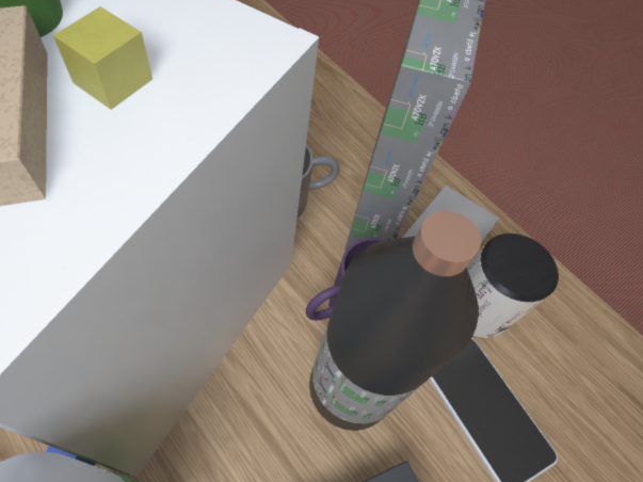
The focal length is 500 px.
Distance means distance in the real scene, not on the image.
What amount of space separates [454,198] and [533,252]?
14.7 cm

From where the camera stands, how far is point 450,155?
1.954 meters

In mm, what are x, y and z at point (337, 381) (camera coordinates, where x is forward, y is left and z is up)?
(392, -12, -110)

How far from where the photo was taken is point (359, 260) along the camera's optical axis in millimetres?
320

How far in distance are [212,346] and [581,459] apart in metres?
0.382

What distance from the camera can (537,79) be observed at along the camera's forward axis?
7.277ft

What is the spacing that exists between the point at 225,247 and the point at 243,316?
16.8 centimetres

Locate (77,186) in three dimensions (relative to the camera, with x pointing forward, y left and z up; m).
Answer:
(0.243, 0.123, 0.028)

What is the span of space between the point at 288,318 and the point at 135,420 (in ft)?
0.706

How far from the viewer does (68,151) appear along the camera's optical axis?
25.3 cm

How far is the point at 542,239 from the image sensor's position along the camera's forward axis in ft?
5.910

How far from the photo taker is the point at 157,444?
0.462 m

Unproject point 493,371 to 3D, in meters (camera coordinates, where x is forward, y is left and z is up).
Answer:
(0.540, -0.180, -0.138)

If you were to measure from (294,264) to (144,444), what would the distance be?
0.253 meters

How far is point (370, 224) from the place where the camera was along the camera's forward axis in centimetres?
54.4

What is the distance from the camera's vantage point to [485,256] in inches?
19.34

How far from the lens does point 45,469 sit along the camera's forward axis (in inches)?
9.25
